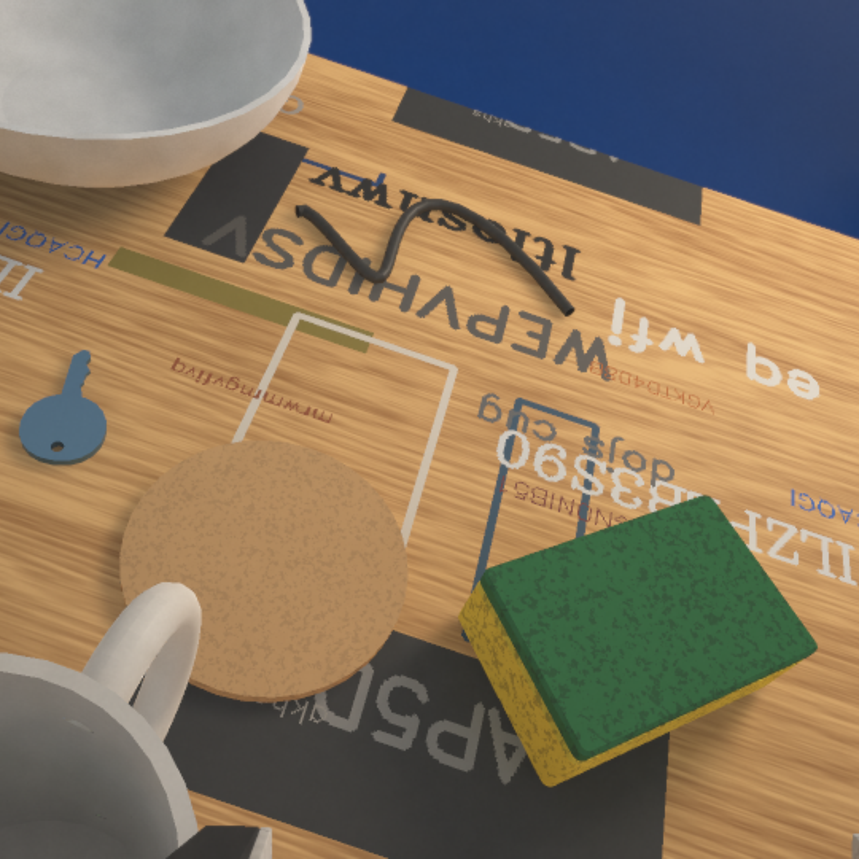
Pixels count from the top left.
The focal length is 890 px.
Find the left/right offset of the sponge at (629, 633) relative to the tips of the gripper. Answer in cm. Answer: Looks like 4.1 cm to the right.
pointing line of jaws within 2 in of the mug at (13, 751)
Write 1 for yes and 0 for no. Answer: 0
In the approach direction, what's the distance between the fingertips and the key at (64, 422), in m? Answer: About 0.178 m.
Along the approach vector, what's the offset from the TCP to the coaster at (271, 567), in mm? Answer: Roughly 163 mm.
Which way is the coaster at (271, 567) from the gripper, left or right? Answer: Easy: left.
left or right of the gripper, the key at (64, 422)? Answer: It's left for the key at (64, 422).
